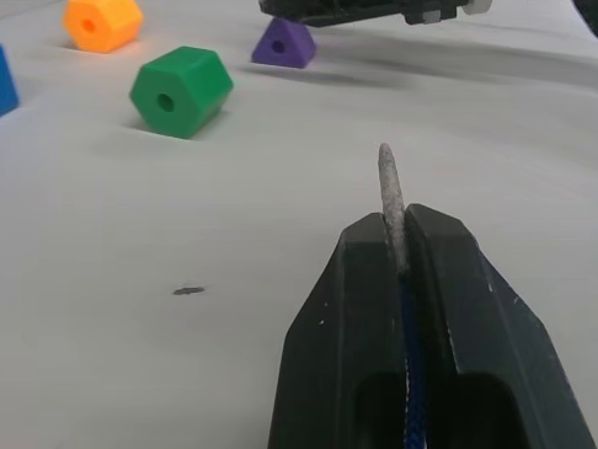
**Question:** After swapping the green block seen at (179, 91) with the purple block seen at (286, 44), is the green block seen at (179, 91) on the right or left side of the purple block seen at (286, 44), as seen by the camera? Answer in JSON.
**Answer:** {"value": "right"}

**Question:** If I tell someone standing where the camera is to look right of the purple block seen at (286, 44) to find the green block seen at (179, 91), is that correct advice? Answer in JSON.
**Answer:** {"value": "no"}

